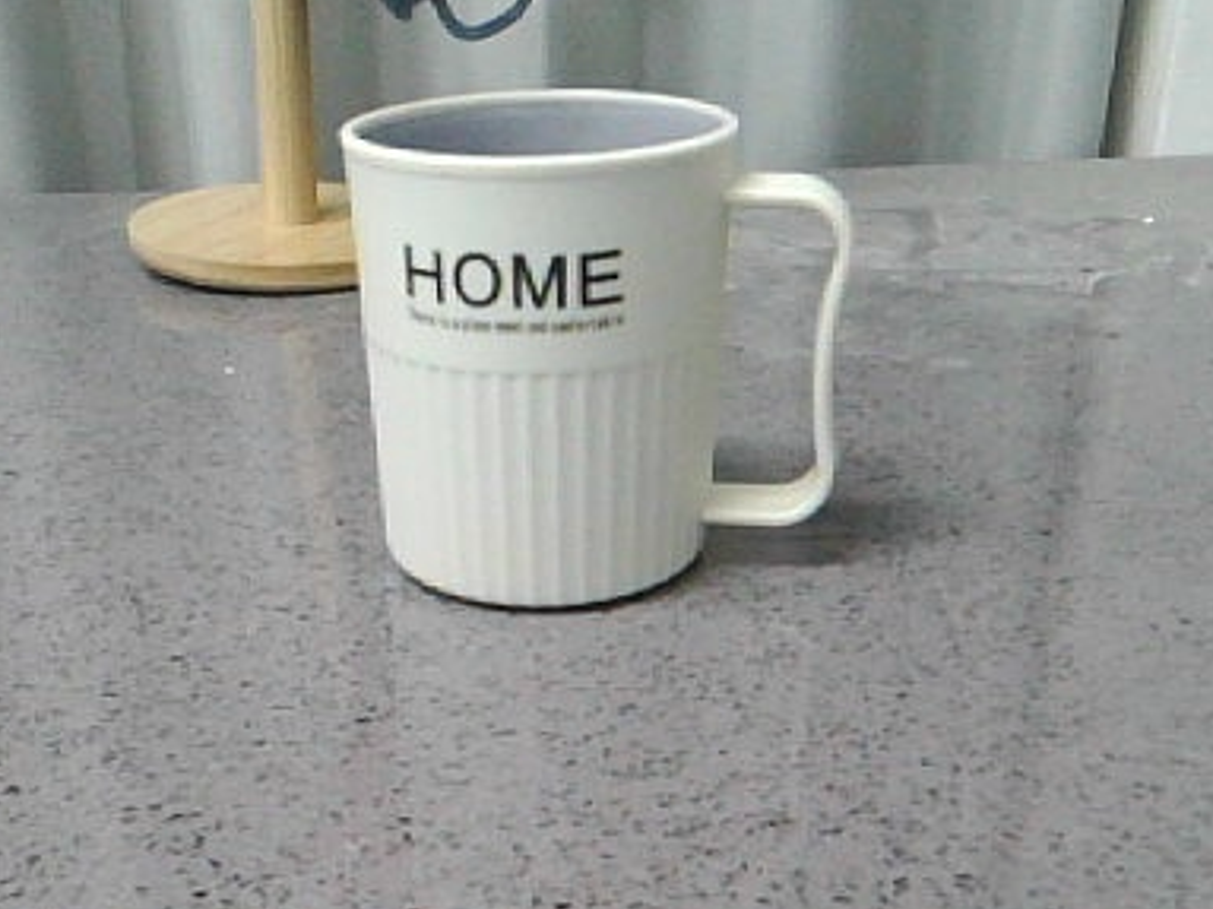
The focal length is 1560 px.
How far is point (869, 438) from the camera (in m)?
0.432
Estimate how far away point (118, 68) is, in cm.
75.2
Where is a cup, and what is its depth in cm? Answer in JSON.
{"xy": [539, 353], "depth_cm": 31.3}
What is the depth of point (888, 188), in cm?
70.2
